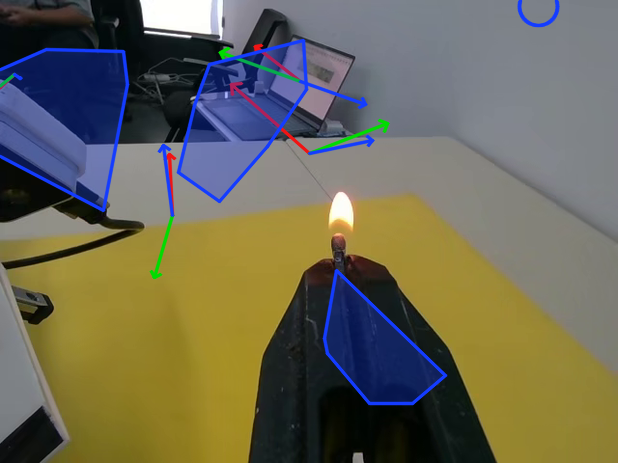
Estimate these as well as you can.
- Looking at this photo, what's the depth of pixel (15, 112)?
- 13.9 cm
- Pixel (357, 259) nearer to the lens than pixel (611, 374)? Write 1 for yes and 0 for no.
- 1
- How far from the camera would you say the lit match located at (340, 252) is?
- 9.5 cm
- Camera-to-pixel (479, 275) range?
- 41.2 cm
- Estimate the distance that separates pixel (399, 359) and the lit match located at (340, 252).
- 3.7 cm
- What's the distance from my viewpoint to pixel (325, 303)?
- 7.3 cm
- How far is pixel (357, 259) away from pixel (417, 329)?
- 2.6 cm
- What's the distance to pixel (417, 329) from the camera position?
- 6.9 cm
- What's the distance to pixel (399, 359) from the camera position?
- 6.3 cm
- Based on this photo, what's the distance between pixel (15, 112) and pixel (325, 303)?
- 14.3 cm
